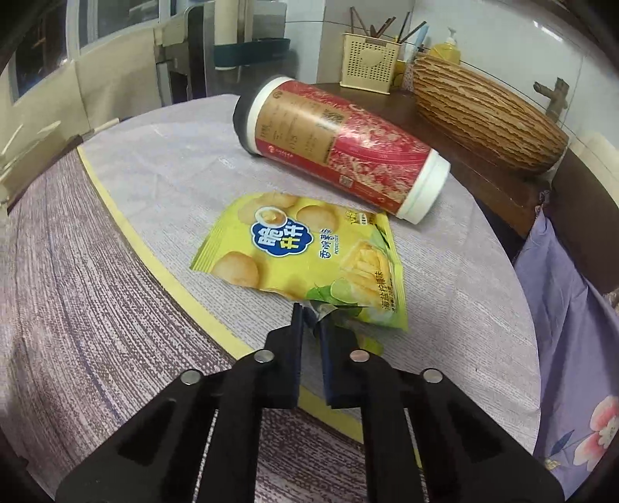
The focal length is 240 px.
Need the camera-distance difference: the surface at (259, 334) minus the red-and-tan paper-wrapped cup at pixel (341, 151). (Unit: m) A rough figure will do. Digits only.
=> -0.03
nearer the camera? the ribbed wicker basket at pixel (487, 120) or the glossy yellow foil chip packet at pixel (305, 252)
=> glossy yellow foil chip packet
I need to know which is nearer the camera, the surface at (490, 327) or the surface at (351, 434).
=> surface at (351, 434)
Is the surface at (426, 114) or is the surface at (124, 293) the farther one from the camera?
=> surface at (426, 114)
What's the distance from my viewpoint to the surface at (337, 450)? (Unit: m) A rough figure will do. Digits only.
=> 0.09
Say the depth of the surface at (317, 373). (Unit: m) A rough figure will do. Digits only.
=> 0.12
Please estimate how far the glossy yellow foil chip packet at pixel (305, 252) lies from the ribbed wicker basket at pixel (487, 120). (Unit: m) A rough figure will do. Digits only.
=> 0.36
